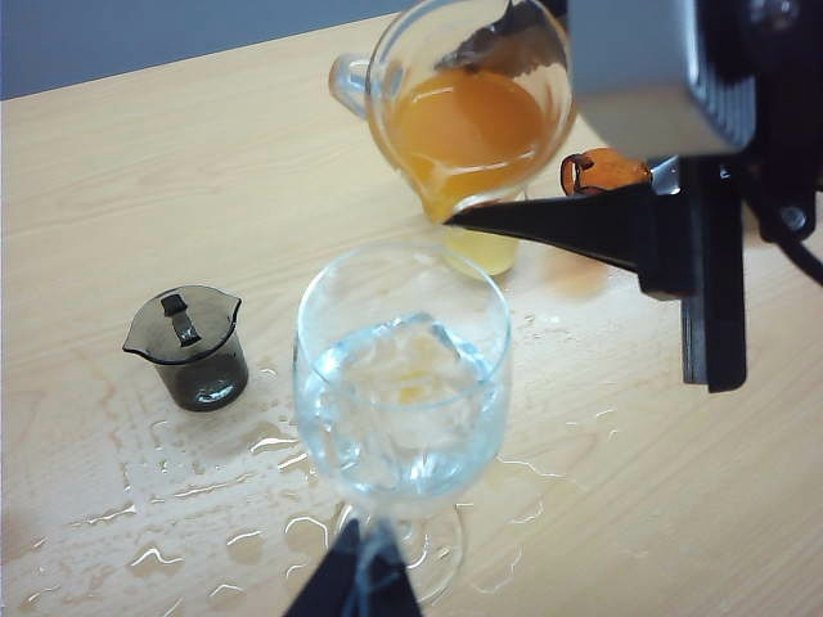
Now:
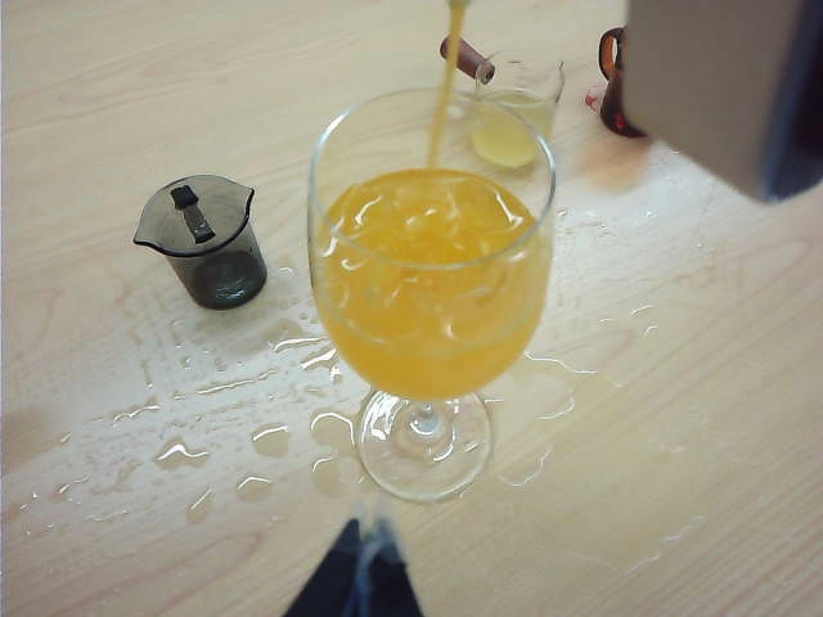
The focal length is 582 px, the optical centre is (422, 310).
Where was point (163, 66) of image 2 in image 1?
[159, 176]
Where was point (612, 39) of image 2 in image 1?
[572, 163]
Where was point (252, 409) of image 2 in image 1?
[228, 513]
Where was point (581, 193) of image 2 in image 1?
[547, 301]
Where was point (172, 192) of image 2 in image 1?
[163, 300]
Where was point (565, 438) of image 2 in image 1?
[534, 543]
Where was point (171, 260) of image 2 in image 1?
[157, 366]
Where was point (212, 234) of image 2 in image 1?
[198, 338]
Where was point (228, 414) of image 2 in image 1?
[203, 519]
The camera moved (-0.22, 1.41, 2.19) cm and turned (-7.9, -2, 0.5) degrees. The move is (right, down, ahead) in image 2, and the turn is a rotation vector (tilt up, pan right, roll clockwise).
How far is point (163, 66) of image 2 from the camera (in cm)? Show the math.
Match in image 1: (159, 176)
Lens distortion: small
Corrected for the turn = (159, 176) rotated by (7.9, 2, -0.5) degrees = (171, 93)
Shift in y = 93 - 66 = 27 px
Pixels from centre = 93 - 310 = -217 px
Depth = (focal length * move down - pixels from centre * move ahead) / shift = (582 * 1.41 - (-217) * 2.19) / 27 = (820.62 - (-475.23)) / 27 = 1295.85 / 27 = 48.0 cm
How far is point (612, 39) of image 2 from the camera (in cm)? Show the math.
Match in image 1: (572, 163)
Lens distortion: small
Corrected for the turn = (572, 163) rotated by (7.9, 2, -0.5) degrees = (600, 70)
Shift in y = 70 - 39 = 31 px
Pixels from centre = 70 - 310 = -240 px
Depth = (focal length * move down - pixels from centre * move ahead) / shift = (582 * 1.41 - (-240) * 2.19) / 31 = (820.62 - (-525.6)) / 31 = 1346.22 / 31 = 43.4 cm
